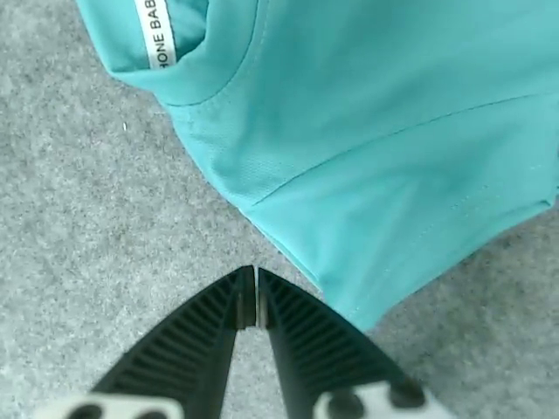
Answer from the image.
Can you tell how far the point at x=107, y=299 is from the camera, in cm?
18.8cm
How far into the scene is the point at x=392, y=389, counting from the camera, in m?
0.076m
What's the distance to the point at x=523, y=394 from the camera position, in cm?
19.0cm
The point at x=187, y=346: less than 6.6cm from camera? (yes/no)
no
